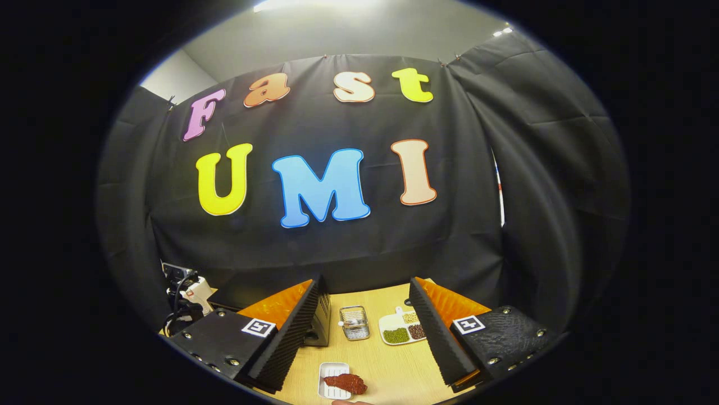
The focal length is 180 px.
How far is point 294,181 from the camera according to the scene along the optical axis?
63.1 centimetres

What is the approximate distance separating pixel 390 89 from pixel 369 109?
0.620 ft

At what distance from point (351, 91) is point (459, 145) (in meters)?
0.561

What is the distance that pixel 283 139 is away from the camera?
2.030ft

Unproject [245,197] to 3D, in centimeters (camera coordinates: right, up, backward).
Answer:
(-45.4, 3.9, -59.7)

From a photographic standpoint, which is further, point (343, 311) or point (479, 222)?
point (479, 222)

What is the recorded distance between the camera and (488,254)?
2.218 ft

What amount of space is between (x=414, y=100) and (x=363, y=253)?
81.0cm

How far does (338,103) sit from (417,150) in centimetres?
40.2

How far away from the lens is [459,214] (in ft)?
2.297

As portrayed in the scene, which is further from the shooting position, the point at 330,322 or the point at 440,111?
the point at 440,111

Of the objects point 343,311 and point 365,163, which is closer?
point 343,311

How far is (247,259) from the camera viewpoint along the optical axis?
60.3cm

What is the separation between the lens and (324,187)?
64.3cm

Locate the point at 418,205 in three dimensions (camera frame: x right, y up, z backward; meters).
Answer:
(0.229, 0.002, -0.684)

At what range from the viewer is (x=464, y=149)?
68.3 centimetres

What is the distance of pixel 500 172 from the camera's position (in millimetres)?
621

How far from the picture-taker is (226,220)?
1.880 feet

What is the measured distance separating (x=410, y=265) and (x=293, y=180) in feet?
1.963

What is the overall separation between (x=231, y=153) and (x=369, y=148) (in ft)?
1.892

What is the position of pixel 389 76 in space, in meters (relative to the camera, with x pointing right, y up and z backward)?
(0.144, 0.737, -0.670)
